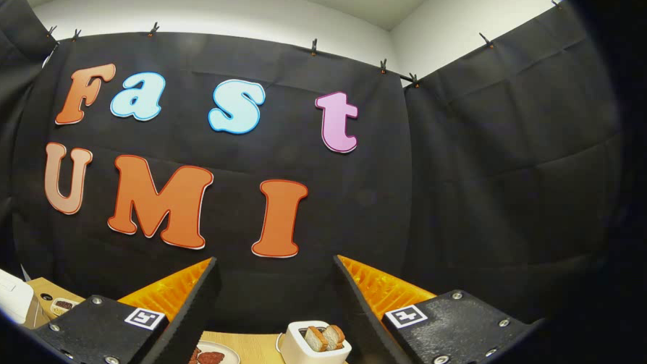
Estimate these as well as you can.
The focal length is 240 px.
Along the optical axis, pixel (342, 189) is offset behind pixel (264, 242) by 135 mm.
Looking through the camera, pixel (347, 188) is about 902 mm away.
Going straight from pixel (347, 188) to pixel (264, 242) covers 385 mm.
Relative to the camera, pixel (341, 250) is deeper than pixel (200, 147) by 179 mm.
The Euclidean distance from pixel (341, 250) to pixel (342, 189) measures 264 mm.
Pixel (200, 147) and pixel (255, 206) sit about 294 mm from each other.
